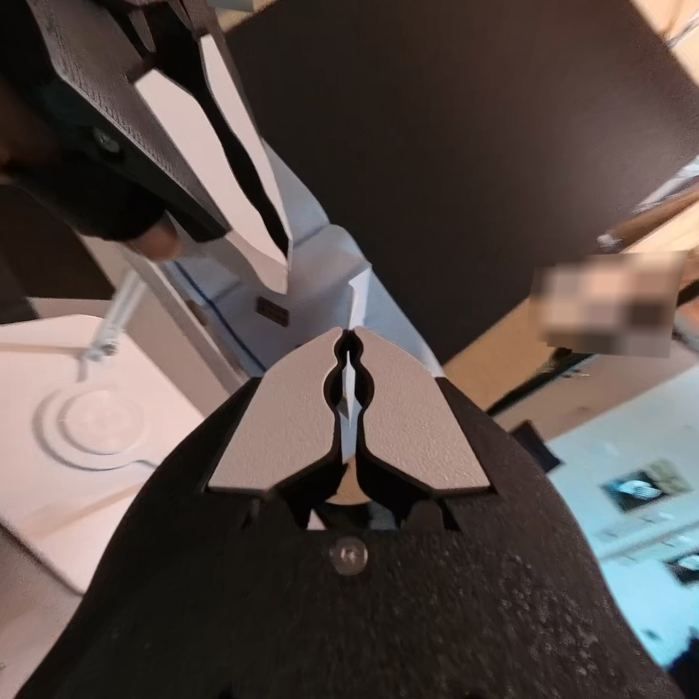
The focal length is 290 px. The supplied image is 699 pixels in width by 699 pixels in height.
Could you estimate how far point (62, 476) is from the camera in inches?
8.65

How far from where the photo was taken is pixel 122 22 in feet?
0.247

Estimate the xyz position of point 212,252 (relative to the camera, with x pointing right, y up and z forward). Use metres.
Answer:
(-0.053, 0.037, 0.113)

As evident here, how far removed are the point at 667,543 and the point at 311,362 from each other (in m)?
5.992

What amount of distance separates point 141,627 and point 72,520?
251 mm

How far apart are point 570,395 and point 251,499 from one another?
564.5 cm

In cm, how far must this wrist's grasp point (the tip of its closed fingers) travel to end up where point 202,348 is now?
9.4

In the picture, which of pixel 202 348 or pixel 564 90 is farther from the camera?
pixel 564 90

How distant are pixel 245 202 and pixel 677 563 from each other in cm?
621.3

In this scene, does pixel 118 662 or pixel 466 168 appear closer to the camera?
pixel 118 662

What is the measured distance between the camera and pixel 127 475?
0.251 metres

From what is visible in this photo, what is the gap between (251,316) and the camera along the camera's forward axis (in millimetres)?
188

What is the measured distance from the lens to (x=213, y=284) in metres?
0.185

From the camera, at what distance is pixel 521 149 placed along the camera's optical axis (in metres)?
0.221

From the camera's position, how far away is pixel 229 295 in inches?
7.35

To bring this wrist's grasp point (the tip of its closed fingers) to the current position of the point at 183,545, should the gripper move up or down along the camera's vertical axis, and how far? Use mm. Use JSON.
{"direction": "down", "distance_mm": 45}

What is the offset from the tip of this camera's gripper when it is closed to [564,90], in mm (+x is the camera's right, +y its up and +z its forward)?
(169, 195, 86)

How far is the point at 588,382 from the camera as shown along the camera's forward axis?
14.602ft

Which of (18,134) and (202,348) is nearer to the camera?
(18,134)

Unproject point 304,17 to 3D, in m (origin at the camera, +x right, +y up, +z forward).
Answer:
(-0.032, 0.240, 0.213)

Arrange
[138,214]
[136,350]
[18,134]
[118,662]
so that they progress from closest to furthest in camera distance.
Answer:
[118,662]
[18,134]
[138,214]
[136,350]

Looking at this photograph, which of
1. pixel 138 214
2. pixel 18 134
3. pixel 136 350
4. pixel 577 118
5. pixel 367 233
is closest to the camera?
pixel 18 134

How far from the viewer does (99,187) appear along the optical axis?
9.2 centimetres

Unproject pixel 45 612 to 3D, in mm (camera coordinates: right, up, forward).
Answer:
(-186, -160, 179)

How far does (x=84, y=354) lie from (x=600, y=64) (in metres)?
0.517

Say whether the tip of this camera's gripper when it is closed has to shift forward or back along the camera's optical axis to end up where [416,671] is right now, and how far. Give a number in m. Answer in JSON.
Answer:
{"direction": "back", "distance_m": 0.106}

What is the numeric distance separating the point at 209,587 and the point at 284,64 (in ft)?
0.952
